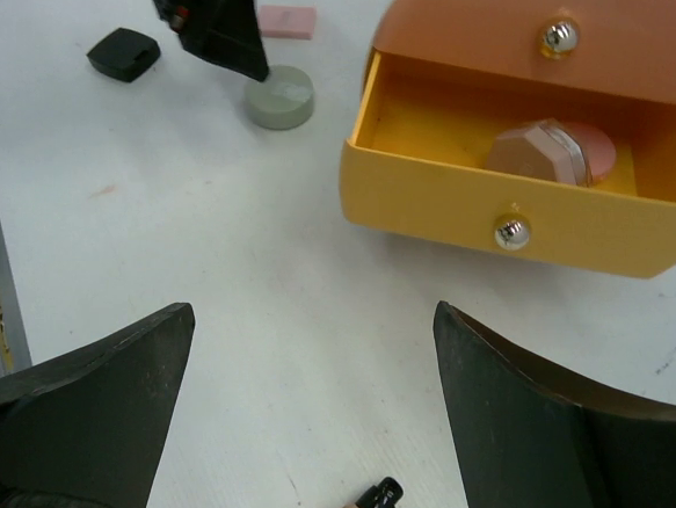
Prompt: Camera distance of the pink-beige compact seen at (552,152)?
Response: About 28.3 cm

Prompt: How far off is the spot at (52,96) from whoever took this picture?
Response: About 53.9 cm

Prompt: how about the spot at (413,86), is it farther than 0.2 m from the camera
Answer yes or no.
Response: Yes

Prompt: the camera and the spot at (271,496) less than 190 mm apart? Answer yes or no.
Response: No

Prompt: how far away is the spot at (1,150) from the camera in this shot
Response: About 49.8 cm

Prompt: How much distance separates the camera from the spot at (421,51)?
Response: About 30.0 cm

